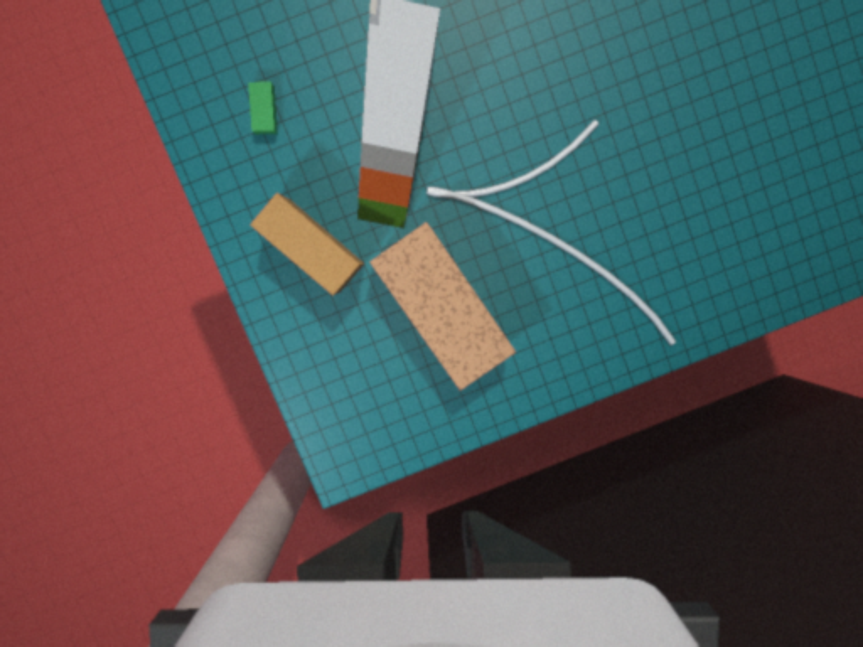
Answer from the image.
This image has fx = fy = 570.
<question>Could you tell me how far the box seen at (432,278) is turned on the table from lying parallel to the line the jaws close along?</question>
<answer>Approx. 56°</answer>
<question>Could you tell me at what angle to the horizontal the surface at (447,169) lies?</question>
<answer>Approx. 0°</answer>
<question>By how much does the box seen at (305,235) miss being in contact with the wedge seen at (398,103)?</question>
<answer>Approx. 28 millimeters</answer>
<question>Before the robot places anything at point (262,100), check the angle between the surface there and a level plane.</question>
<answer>Approx. 1°</answer>
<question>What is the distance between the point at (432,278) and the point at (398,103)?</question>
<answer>Approx. 149 millimeters</answer>
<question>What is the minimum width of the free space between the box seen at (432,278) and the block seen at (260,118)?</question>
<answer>Approx. 149 millimeters</answer>
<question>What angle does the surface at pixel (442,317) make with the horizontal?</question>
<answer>Approx. 0°</answer>
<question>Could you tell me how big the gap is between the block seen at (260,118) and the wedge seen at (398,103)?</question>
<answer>Approx. 87 millimeters</answer>
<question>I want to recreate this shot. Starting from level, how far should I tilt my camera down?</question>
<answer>Approx. 83°</answer>
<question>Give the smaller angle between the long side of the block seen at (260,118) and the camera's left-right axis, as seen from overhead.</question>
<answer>Approx. 88°</answer>
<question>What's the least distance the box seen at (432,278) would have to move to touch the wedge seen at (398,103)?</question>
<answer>Approx. 9 millimeters</answer>
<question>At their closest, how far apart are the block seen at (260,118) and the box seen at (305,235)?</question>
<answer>Approx. 62 millimeters</answer>
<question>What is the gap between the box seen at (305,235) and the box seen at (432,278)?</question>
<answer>Approx. 8 millimeters</answer>
